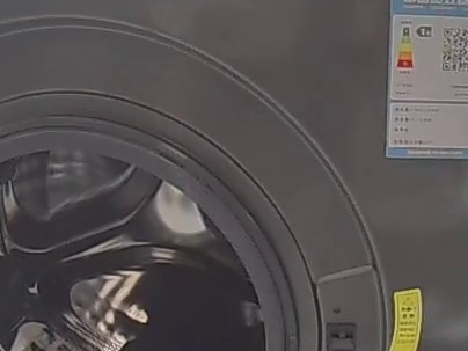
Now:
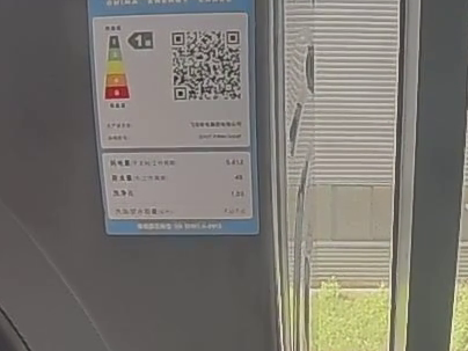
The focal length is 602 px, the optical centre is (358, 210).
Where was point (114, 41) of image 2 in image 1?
[406, 31]
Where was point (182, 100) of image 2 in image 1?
[446, 70]
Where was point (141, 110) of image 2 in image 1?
[419, 76]
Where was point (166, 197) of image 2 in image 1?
[429, 133]
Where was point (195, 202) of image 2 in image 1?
[447, 137]
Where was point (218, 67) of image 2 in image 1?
out of view
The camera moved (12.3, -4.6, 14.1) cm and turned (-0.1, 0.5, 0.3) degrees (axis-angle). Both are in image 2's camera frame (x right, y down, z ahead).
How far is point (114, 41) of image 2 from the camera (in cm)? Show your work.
In image 1: (406, 31)
Lens distortion: too large to triangulate
Estimated depth ≈ 22.5 cm
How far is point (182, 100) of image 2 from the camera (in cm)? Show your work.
In image 1: (446, 70)
Lens distortion: too large to triangulate
Estimated depth ≈ 23.4 cm
